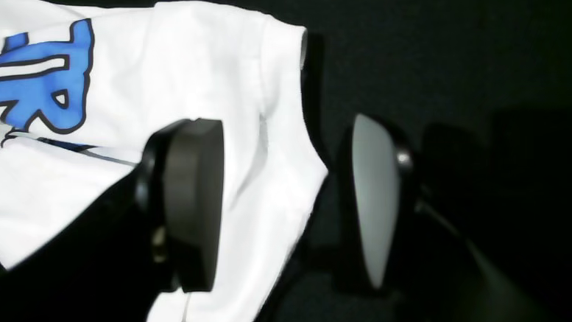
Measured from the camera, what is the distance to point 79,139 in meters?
0.237

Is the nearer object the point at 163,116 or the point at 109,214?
the point at 109,214

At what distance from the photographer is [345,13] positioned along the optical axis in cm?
21.4

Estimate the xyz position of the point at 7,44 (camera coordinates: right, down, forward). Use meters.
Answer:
(-0.178, -0.075, 0.254)

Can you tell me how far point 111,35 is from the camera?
0.776 feet

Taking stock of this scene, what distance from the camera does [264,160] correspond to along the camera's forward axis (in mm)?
206

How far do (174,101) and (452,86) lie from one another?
14.4 centimetres

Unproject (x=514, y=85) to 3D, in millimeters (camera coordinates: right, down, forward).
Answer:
(108, -36, 190)

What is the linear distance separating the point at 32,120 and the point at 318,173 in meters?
0.177

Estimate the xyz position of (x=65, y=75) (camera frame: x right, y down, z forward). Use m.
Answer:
(-0.132, -0.051, 0.238)

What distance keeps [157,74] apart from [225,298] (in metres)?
0.124

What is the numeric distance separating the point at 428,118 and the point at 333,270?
3.50 inches

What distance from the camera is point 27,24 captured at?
0.258 metres

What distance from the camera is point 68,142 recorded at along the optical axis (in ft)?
0.791

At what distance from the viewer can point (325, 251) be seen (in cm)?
20.7

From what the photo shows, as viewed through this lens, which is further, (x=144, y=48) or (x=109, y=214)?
(x=144, y=48)

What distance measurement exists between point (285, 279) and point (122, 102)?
0.133 m

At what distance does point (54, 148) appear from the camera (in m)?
0.239

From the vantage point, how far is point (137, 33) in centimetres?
23.2

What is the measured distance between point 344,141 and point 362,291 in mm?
75

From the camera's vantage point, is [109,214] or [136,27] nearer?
[109,214]
